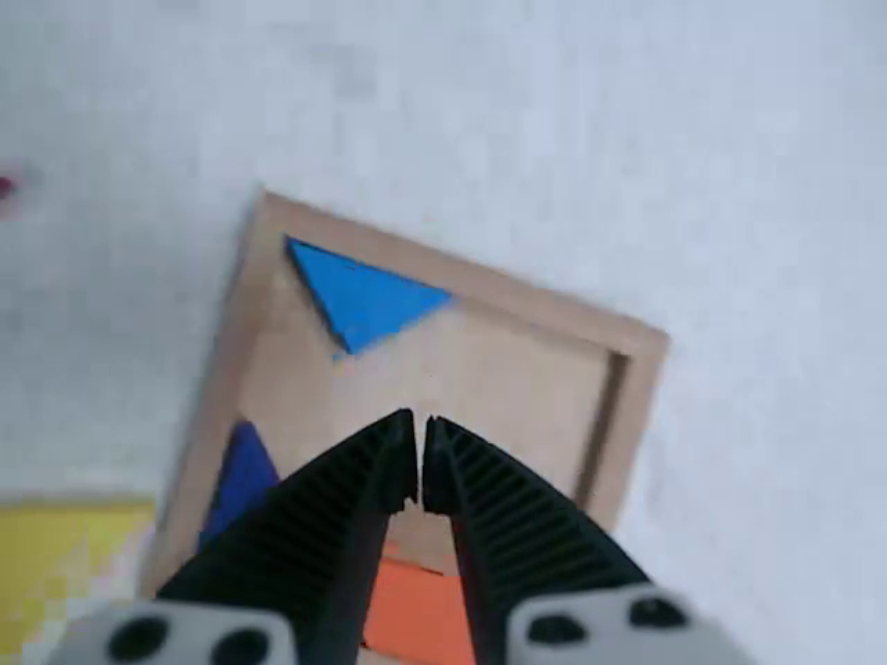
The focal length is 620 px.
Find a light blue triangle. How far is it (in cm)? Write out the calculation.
Location: (363, 299)
Edge pixels: (342, 347), (370, 265)
Apparent span = √((370 - 342)² + (347 - 265)²) = 87 px
True span ≈ 2.5 cm
Depth = focal length × true span / apparent span = 620 × 2.5 / 87 = 17.8 cm
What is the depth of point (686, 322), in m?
0.189
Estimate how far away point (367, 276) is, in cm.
17.5
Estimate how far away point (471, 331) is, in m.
0.183
